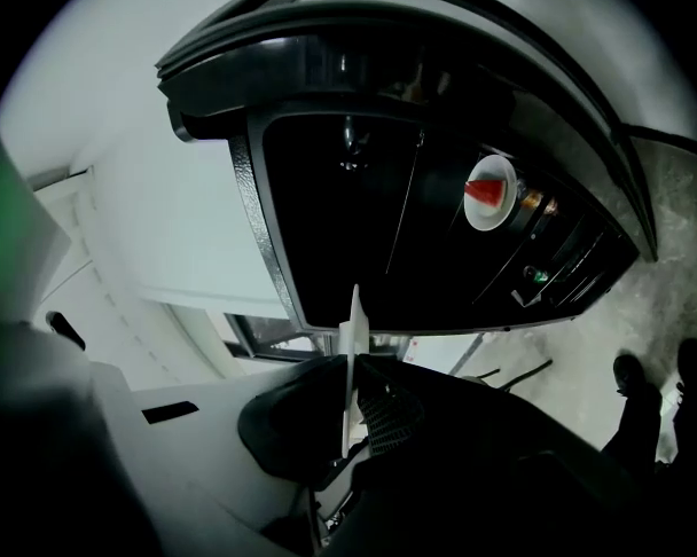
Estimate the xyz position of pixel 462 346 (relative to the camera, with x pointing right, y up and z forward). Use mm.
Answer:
(785, -480, 1028)

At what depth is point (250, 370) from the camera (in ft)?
5.60

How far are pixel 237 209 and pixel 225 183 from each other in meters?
0.10

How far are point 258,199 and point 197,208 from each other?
27.42 inches

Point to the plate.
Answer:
(351, 360)

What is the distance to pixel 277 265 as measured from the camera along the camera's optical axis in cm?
20.7

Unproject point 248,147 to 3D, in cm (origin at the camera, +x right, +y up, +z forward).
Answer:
(-8.1, 10.4, 10.7)

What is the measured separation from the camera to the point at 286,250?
0.19m

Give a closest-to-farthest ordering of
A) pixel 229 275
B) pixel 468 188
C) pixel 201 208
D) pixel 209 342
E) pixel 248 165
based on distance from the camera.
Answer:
1. pixel 248 165
2. pixel 468 188
3. pixel 201 208
4. pixel 229 275
5. pixel 209 342

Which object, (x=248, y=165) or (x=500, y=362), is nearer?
(x=248, y=165)

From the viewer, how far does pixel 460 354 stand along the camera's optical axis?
1.08 meters

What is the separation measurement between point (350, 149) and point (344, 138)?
0.01 metres

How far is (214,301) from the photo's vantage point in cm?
79.7

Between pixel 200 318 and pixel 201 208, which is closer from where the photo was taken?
pixel 201 208

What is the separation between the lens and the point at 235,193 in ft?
1.71

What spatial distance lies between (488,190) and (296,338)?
1.57 metres

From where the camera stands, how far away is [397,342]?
1.53 m

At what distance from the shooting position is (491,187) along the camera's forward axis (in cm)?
22.0
